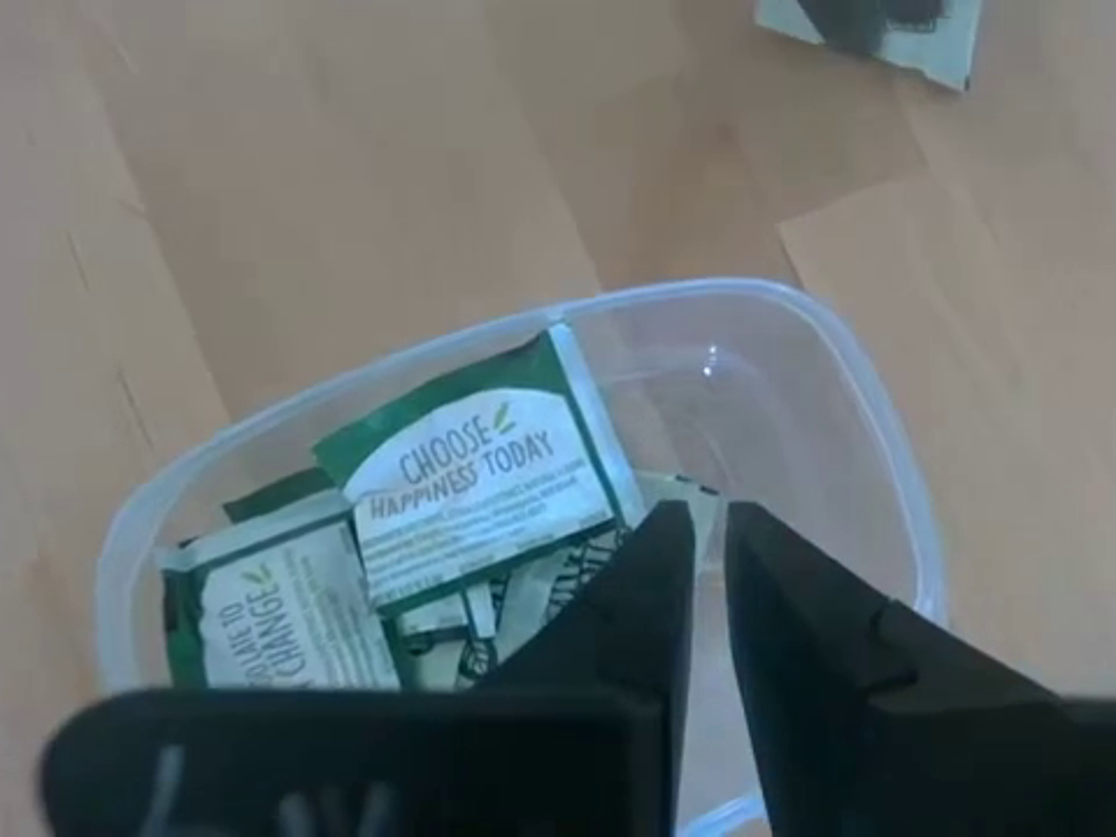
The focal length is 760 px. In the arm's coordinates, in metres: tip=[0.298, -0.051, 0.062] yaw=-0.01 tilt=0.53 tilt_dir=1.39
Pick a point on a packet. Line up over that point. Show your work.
Packet: at (268, 614)
Spot straight below the gripper: (644, 544)
Error right in the picture ≈ -0.074 m
Error up in the picture ≈ -0.014 m
Picture right, in the arm's axes = (cos(yaw), sin(yaw)) = (cos(-0.01), sin(-0.01)) = (1.000, -0.010)
Picture up, in the arm's axes = (-sin(yaw), cos(yaw)) = (0.010, 1.000)
Move = error right · picture right + error up · picture up = -0.074 · (1.000, -0.010) + (-0.014) · (0.010, 1.000) = (-0.074, -0.013) m
Goal = tip + move = (0.298, -0.051) + (-0.074, -0.013) = (0.224, -0.064) m
Distance to move = √((-0.074)² + (-0.013)²) = 0.075 m
Already lined up (within 0.02 m)? 0.075 ≥ 0.02, so no
